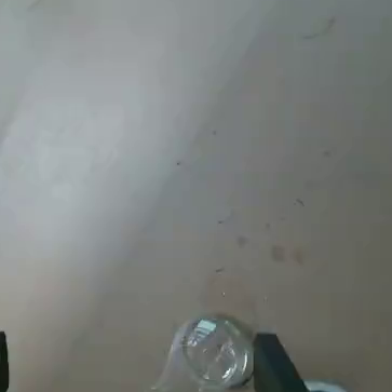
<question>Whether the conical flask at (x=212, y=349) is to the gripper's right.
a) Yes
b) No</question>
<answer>a</answer>
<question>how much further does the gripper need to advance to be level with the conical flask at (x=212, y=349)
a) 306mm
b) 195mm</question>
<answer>a</answer>
